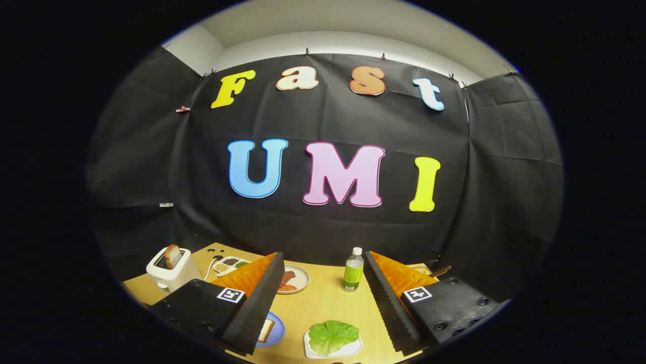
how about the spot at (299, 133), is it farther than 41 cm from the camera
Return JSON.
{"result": true}
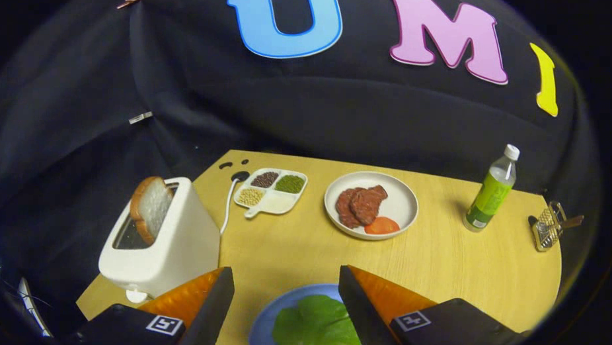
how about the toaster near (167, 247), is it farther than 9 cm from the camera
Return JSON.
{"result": true}
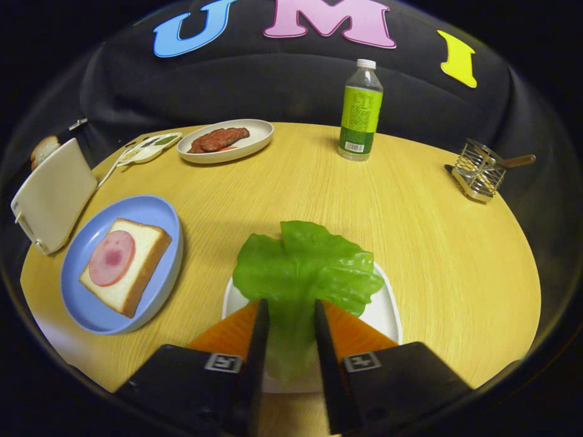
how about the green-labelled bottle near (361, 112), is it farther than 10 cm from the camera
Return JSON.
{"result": true}
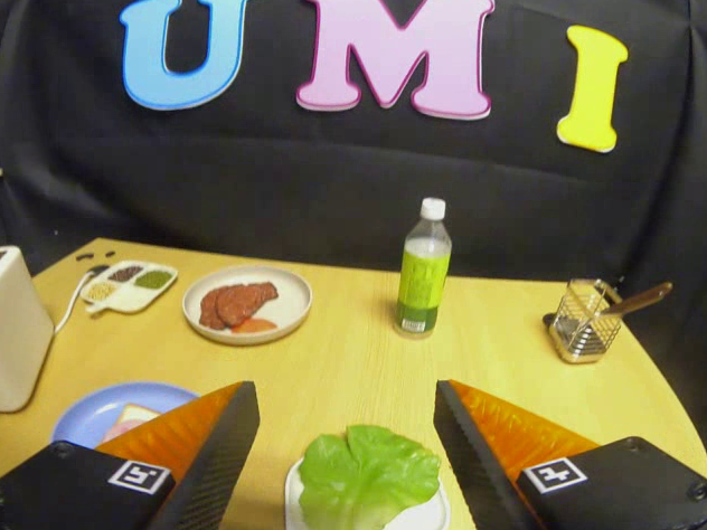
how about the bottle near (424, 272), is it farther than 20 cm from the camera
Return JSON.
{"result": true}
